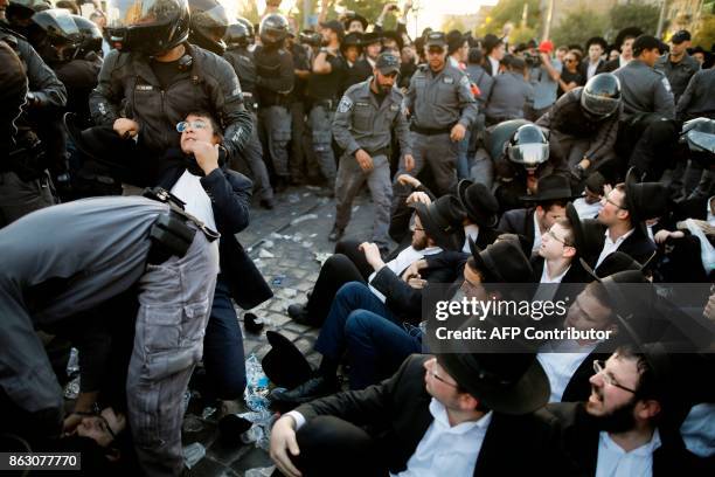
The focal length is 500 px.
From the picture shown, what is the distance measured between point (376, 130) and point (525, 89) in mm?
3746

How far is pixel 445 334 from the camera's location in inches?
90.0

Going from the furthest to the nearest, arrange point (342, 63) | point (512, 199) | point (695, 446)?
point (342, 63) > point (512, 199) > point (695, 446)

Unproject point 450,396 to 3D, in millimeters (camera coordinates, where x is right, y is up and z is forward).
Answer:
(367, -626, 1989)

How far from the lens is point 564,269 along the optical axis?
3.18 metres

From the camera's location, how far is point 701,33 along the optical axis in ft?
42.3

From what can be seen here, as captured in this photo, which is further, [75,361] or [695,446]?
[75,361]

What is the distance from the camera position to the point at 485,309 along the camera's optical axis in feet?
8.79

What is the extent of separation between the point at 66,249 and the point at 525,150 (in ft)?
12.6

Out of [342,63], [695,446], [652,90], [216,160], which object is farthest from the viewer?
[342,63]

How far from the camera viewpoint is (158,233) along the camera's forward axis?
7.24 feet

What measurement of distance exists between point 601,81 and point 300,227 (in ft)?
12.3

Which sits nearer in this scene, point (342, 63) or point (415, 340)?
point (415, 340)

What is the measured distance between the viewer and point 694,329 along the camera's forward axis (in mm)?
2328

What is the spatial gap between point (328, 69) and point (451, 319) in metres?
5.67

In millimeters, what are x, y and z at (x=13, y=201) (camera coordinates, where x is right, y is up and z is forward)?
(-2369, 253, 3465)

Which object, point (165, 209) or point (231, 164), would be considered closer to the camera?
point (165, 209)

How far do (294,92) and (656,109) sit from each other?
4.93m

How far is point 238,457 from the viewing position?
2.84 meters

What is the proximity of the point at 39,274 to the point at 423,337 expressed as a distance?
211 centimetres

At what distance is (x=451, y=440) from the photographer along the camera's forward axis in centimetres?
207

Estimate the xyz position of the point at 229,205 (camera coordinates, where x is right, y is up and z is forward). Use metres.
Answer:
(-0.75, 0.20, 2.96)

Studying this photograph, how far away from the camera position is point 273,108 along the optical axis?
7289mm
